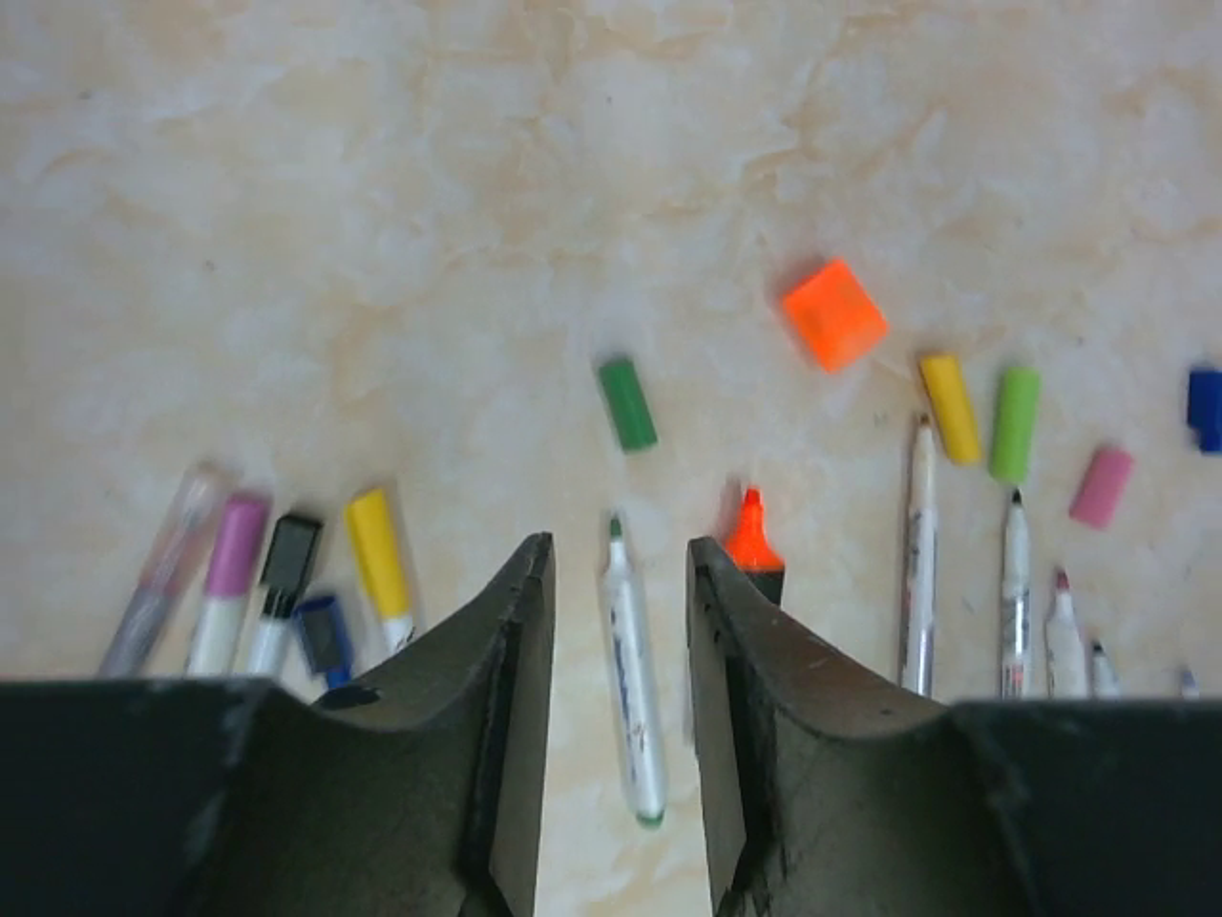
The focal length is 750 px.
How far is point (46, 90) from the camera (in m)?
0.220
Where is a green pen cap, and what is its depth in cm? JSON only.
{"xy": [1020, 383], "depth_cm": 27.1}
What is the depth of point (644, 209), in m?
0.251
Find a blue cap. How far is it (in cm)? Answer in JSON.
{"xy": [319, 625], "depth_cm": 23.7}
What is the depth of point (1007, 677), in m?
0.286
